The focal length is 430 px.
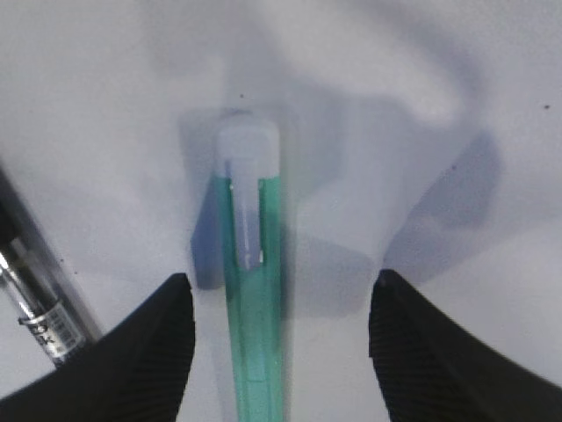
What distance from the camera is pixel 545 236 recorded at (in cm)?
11.4

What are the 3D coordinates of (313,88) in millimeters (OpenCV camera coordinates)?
(7, -24, 99)

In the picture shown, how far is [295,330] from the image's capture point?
0.14 meters

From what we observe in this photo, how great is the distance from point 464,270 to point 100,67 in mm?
107

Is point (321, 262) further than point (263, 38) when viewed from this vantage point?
Yes

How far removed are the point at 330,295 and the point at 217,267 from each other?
0.03 meters

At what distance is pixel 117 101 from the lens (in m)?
0.10

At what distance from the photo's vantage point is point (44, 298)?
125mm

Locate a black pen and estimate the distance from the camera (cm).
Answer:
(35, 291), 12.4 cm

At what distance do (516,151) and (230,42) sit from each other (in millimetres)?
71

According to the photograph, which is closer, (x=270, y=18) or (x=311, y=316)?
(x=270, y=18)

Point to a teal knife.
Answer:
(253, 317)

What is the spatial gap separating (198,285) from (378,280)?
0.05 metres

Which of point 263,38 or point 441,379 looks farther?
point 263,38

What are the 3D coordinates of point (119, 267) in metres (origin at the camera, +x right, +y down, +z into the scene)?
(-0.048, 0.022, 0.127)

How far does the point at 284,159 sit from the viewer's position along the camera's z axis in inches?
4.24

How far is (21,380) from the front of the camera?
0.507 feet

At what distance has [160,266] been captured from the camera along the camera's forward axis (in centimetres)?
12.6

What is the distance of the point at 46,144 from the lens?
0.11m
